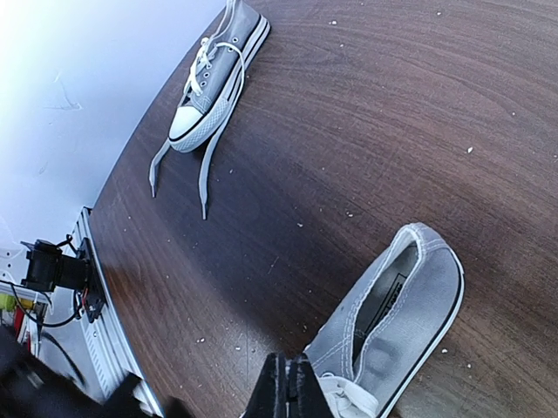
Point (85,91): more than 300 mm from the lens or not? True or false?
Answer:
True.
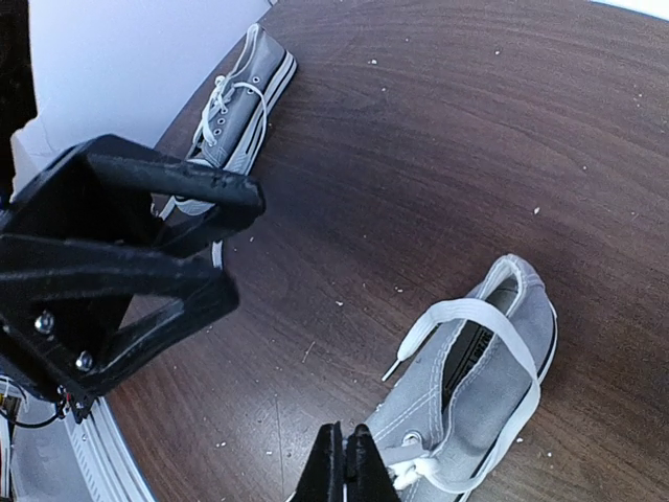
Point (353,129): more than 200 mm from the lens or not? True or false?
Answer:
True.
